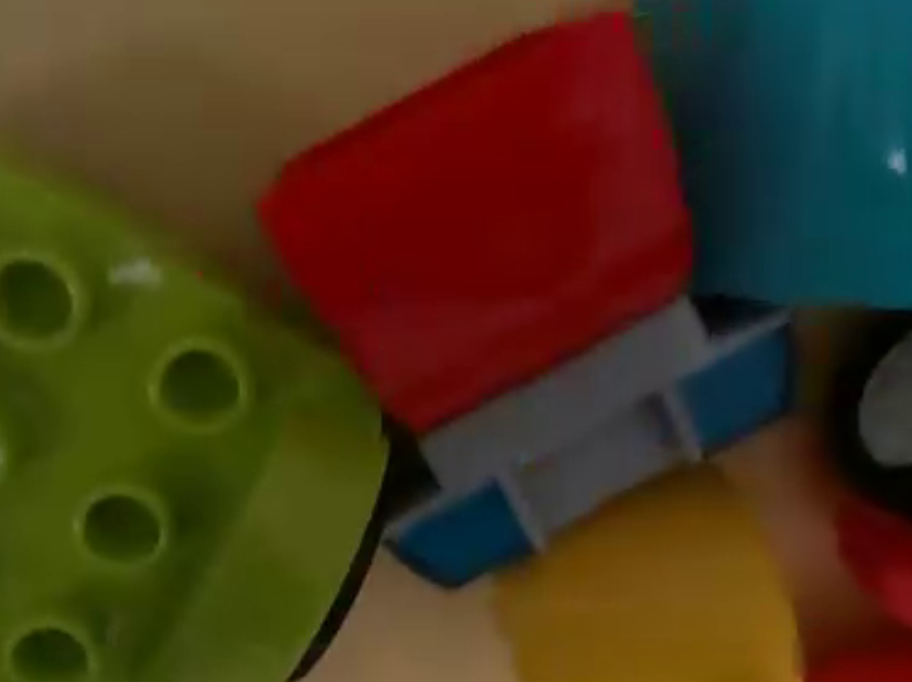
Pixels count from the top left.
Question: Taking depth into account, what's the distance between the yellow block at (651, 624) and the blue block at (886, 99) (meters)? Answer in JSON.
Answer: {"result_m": 0.059}

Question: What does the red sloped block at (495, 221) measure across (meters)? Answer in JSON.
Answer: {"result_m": 0.034}

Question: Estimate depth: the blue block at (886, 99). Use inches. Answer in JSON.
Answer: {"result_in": 3.2}

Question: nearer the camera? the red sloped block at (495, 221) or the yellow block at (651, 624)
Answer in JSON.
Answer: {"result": "red sloped block"}

